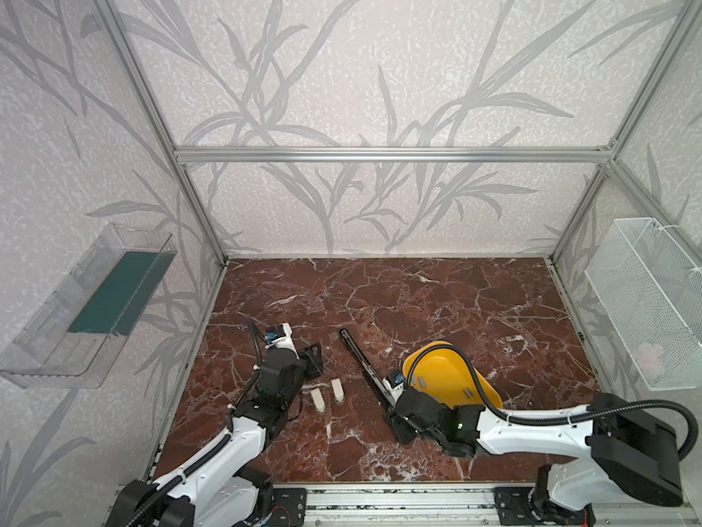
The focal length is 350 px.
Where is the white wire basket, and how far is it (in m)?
(669, 339), 0.782 m
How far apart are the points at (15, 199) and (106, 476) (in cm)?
57.3
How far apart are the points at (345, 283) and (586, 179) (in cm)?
80.0
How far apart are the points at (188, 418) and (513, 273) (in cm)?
106.1
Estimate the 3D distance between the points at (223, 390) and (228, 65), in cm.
79.1
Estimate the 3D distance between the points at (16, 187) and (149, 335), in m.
0.441
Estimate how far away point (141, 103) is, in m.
0.833
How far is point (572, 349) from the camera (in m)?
1.019
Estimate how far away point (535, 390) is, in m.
0.934
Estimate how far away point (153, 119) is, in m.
0.865
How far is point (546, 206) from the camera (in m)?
1.129
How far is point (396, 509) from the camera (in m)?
0.769
